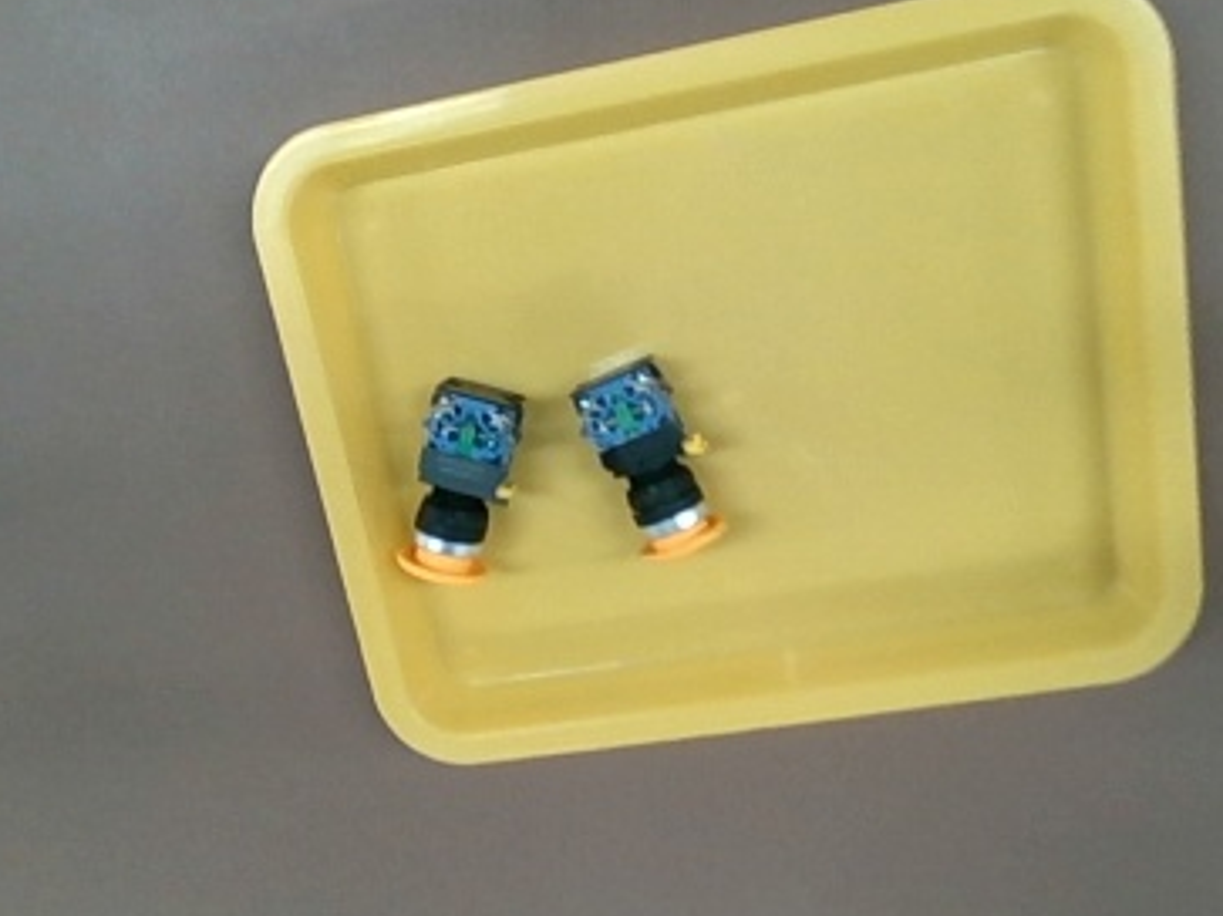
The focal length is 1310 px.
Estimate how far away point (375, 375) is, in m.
0.533
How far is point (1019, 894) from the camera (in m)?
0.573
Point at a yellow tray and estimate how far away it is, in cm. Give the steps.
Location: (1103, 338)
Edges: (319, 485), (1187, 305)
Apparent size = √((1187 - 319)² + (485 - 305)²) = 886 px
Actual size ≈ 33.5 cm
Distance from the camera = focal length · actual size / apparent size = 1310 · 33.5 / 886 = 49.5 cm
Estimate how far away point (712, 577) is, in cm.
54.4
